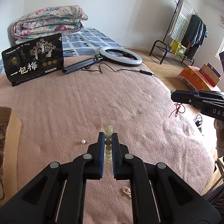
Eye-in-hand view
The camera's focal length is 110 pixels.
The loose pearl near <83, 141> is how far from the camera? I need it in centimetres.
23 centimetres
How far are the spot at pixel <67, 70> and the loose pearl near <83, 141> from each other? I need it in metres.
0.27 metres
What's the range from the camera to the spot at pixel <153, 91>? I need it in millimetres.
411 millimetres
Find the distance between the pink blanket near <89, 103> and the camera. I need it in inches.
12 inches
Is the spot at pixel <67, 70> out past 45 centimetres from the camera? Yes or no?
no
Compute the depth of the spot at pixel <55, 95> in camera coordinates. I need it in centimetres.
29 centimetres
